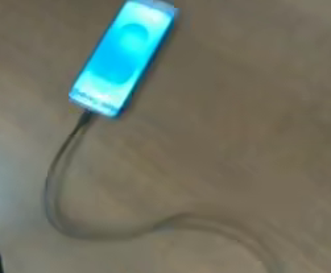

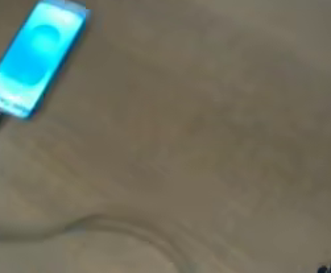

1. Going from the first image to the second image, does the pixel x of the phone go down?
yes
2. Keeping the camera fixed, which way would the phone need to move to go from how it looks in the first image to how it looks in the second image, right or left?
left
